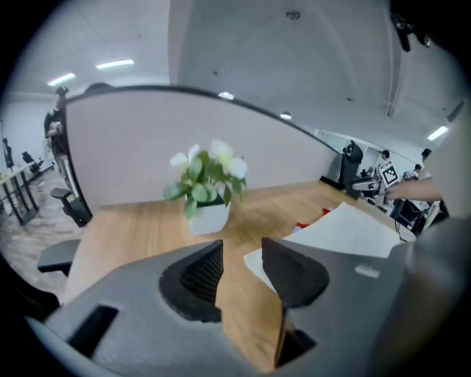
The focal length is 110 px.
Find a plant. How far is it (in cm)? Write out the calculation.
Position in the image: (213, 169)
Edges: (163, 191), (246, 163)
Apparent size = sqrt((246 - 163)**2 + (191 - 163)**2) = 88 px
True size ~ 11.1 cm
Distance from the camera = focal length * true size / apparent size = 110 * 11.1 / 88 = 13.9 cm
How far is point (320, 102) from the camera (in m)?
3.388
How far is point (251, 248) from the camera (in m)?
0.175
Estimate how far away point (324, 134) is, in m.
4.804
